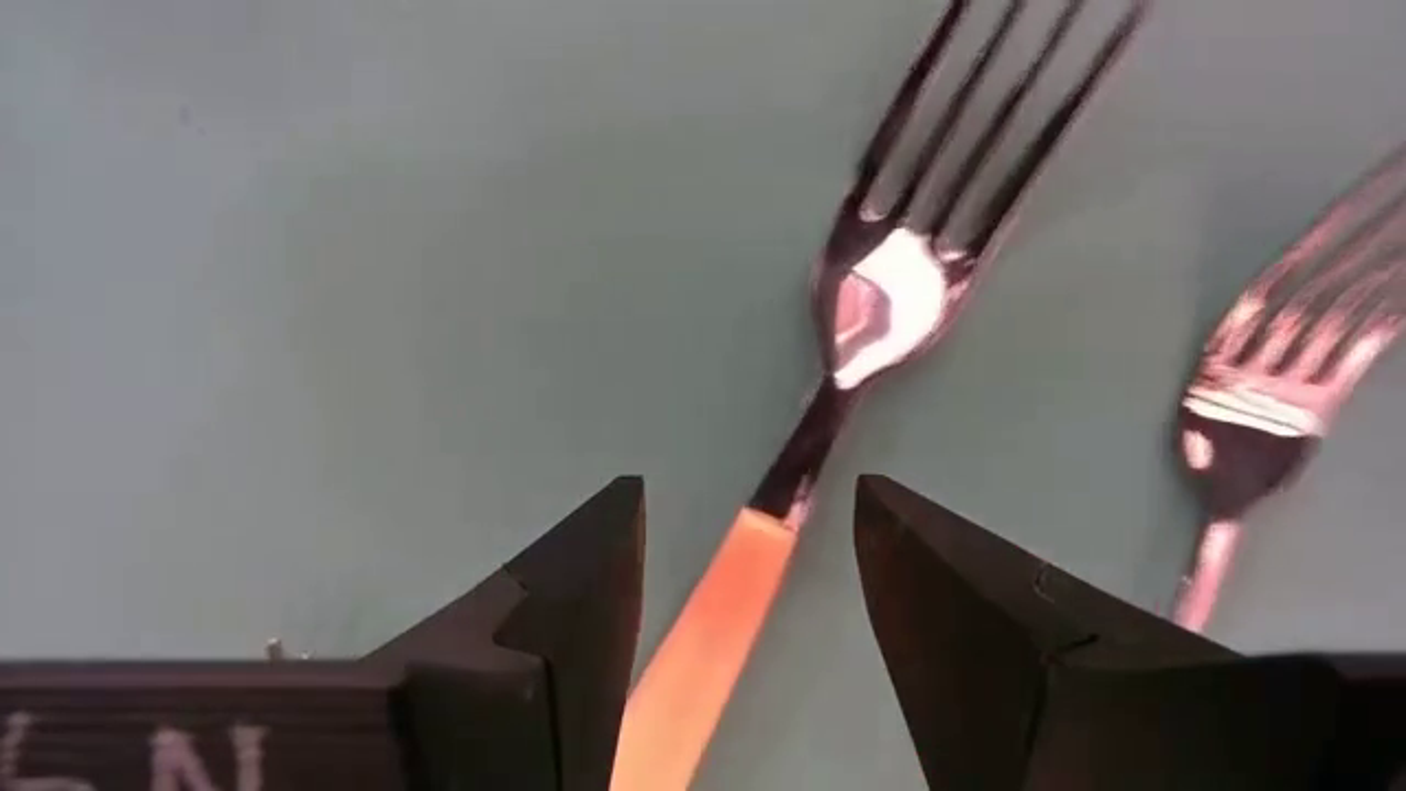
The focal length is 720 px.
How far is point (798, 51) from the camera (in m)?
0.115
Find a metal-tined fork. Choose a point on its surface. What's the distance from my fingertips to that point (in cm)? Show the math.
Where the fingertips would meet: at (767, 511), depth ≈ 10.9 cm
Metal-tined fork: at (1306, 330), depth ≈ 11.4 cm
Forward = object depth - fingertip depth = 11.4 - 10.9 = 0.5 cm
Right of the fingertips ≈ 8.7 cm
Down from the fingertips ≈ -2.8 cm
Total distance = √(forward² + right² + down²) = √(0.5² + 8.7² + (-2.8)²) = 9.2 cm
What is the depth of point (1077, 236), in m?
0.116
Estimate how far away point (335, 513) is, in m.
0.152
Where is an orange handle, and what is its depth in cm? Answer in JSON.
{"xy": [686, 684], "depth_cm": 13.7}
